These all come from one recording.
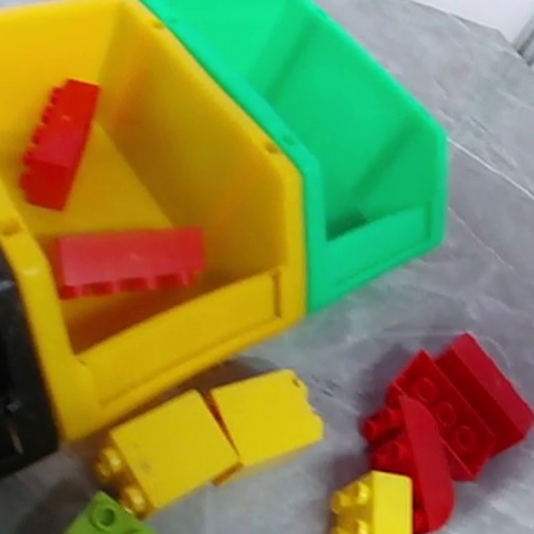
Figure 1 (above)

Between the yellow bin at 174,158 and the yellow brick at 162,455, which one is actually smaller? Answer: the yellow brick
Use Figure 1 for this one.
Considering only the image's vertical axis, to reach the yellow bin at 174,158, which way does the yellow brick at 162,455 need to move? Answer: up
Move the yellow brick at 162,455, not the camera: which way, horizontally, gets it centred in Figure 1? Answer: right
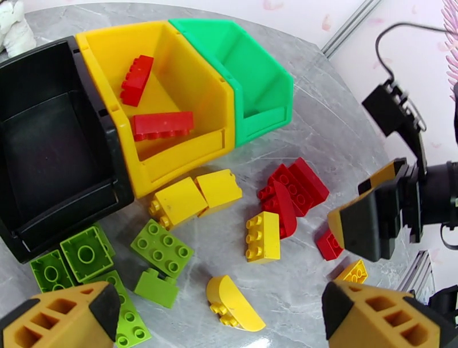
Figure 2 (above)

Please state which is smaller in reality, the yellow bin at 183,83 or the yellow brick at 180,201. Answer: the yellow brick
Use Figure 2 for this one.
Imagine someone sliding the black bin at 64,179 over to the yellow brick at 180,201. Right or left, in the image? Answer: right
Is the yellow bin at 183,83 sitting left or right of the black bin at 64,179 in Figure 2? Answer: right
